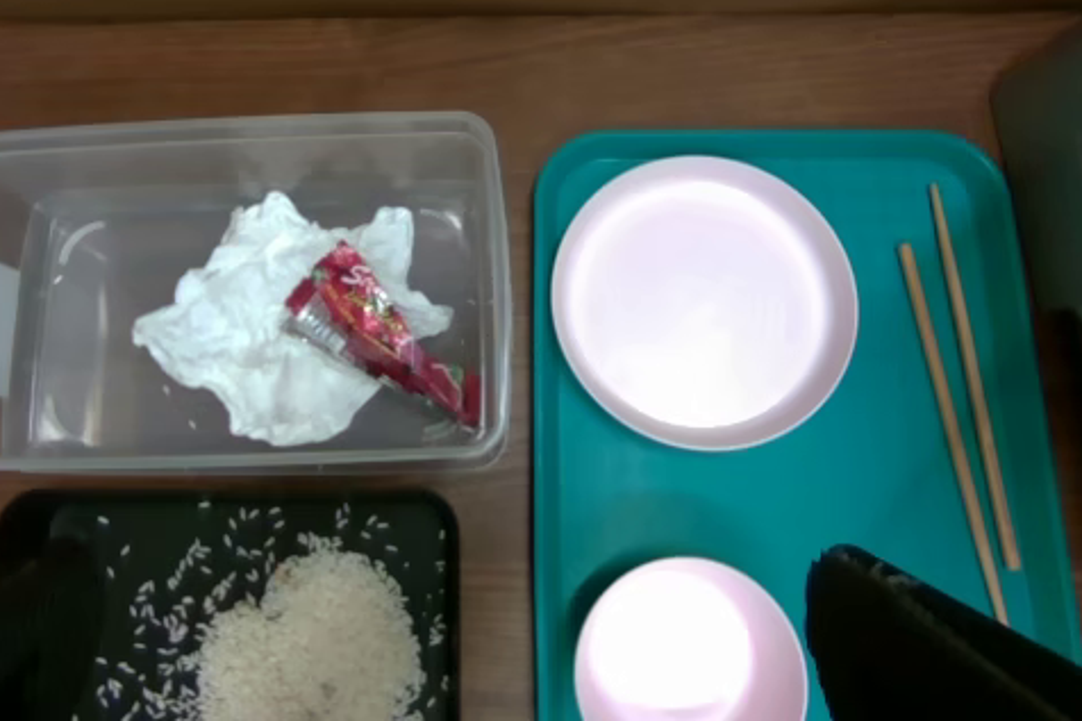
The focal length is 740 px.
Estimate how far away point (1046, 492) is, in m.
0.431
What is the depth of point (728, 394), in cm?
45.9
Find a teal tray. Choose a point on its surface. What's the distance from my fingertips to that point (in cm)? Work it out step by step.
Where the fingertips would meet: pixel (452, 574), depth ≈ 9.5 cm
Teal tray: pixel (642, 501), depth ≈ 44.9 cm
Ahead = object depth − fingertip depth = 44.9 − 9.5 = 35.4 cm
Right of the fingertips ≈ 11.2 cm
Down from the fingertips ≈ 8.1 cm
Distance = √(ahead² + right² + down²) = √(35.4² + 11.2² + 8.1²) = 38.0 cm
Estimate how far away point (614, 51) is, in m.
0.521
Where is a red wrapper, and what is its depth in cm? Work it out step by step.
Location: (348, 319)
Opposite edges: (310, 277), (445, 412)
Size in the image = √((445 − 310)² + (412 − 277)²) = 191 px
Real size ≈ 11.7 cm
Distance from the camera = focal length × real size / size in the image = 740 × 11.7 / 191 = 45.3 cm
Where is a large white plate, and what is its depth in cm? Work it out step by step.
Location: (701, 274)
Opposite edges: (553, 303), (855, 303)
Size in the image = 855 − 553 = 302 px
Real size ≈ 18.7 cm
Distance from the camera = focal length × real size / size in the image = 740 × 18.7 / 302 = 45.8 cm
